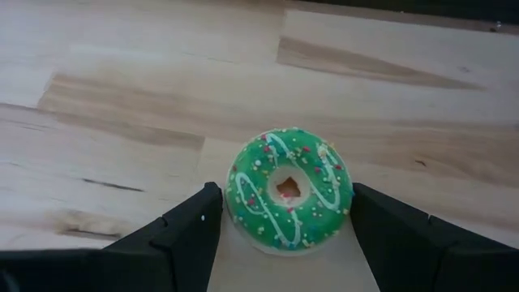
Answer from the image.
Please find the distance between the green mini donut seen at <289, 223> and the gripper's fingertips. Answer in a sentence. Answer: The separation between the fingertips and the green mini donut seen at <289, 223> measures 1.9 cm.
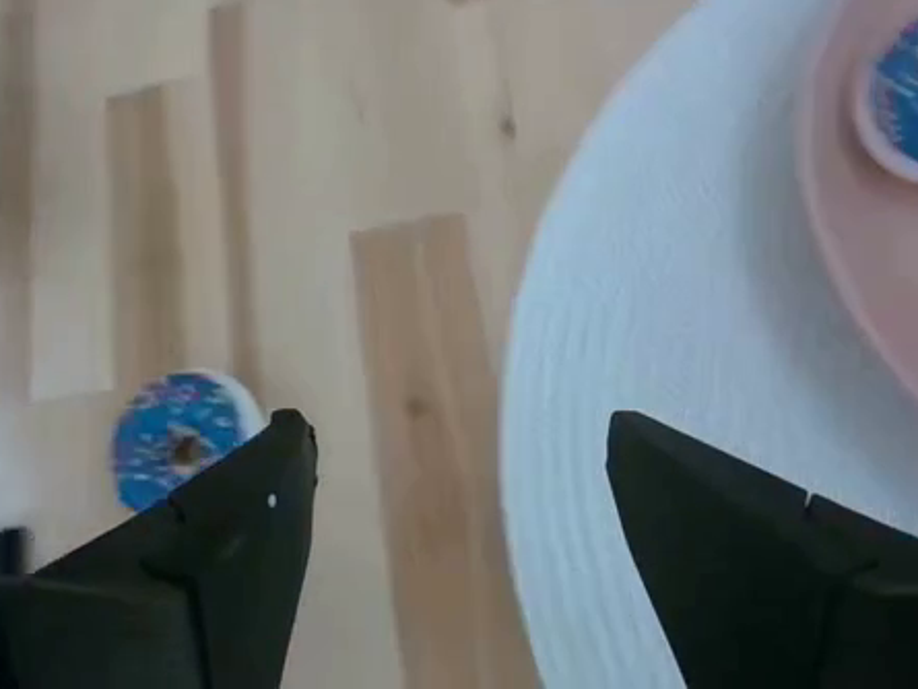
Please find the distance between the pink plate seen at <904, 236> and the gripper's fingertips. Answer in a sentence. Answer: The separation between the fingertips and the pink plate seen at <904, 236> measures 14.3 cm.
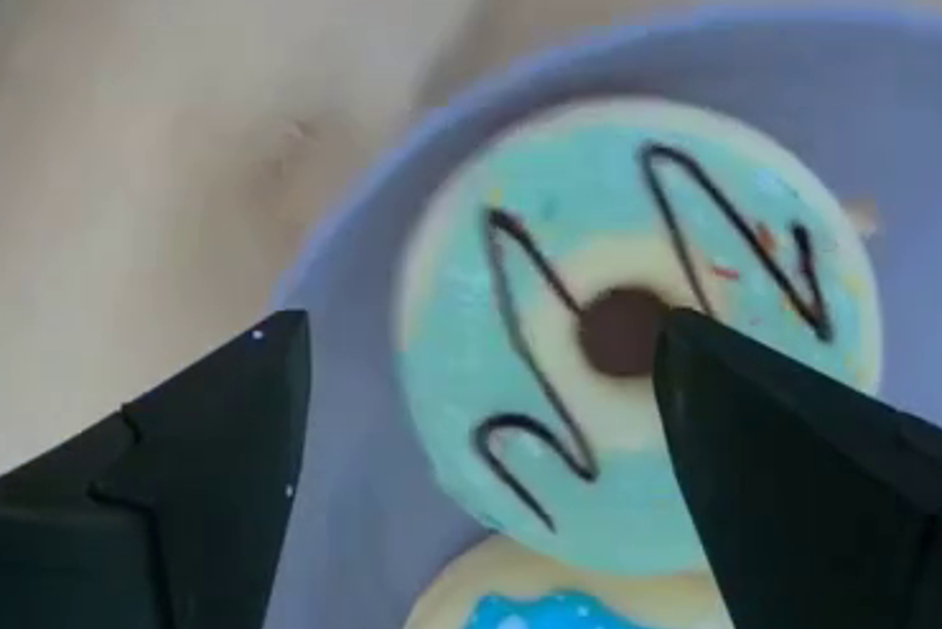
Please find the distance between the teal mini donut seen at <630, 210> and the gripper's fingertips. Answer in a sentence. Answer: The separation between the fingertips and the teal mini donut seen at <630, 210> measures 3.6 cm.
